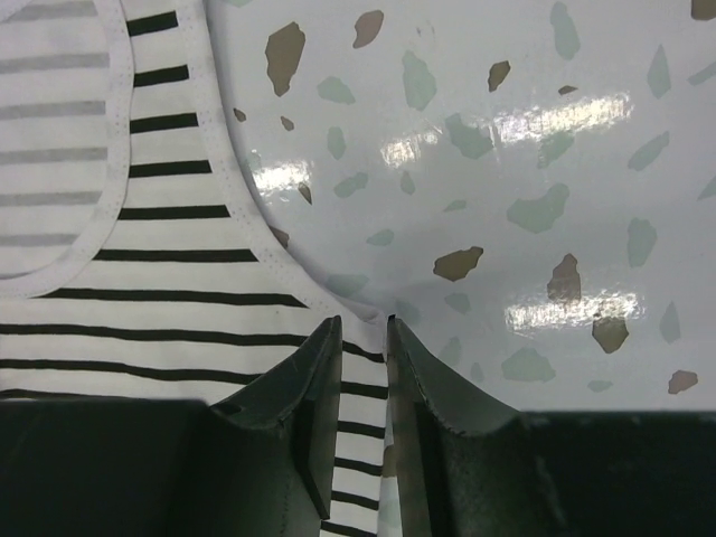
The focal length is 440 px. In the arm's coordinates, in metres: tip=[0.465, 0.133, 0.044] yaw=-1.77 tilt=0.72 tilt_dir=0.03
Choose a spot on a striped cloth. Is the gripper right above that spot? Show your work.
Striped cloth: pixel (190, 302)
Where the gripper would land: (377, 307)
Offset right in the picture: about -0.083 m
Offset up in the picture: about -0.003 m
Picture right, in the arm's axes = (cos(yaw), sin(yaw)) = (cos(-1.77), sin(-1.77)) = (-0.198, -0.980)
Picture up, in the arm's axes = (-sin(yaw), cos(yaw)) = (0.980, -0.198)
Move = offset right * picture right + offset up * picture up = -0.083 * (-0.198, -0.980) + (-0.003) * (0.980, -0.198) = (0.013, 0.082) m
Goal = tip + move = (0.465, 0.133) + (0.013, 0.082) = (0.478, 0.215) m
Length of the move = sqrt(0.013^2 + 0.082^2) = 0.083 m
Lined up (within 0.02 m)? 0.083 >= 0.02, so no
